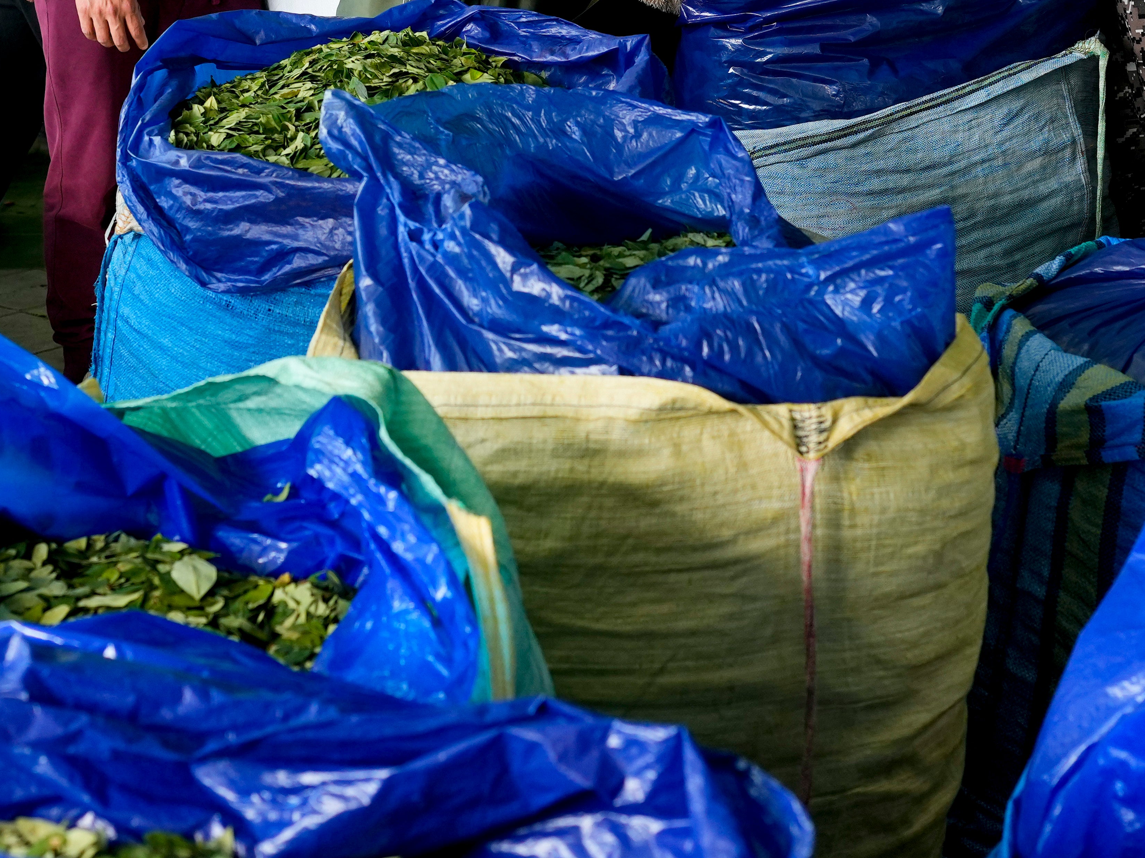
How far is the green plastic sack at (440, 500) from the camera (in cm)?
120.9
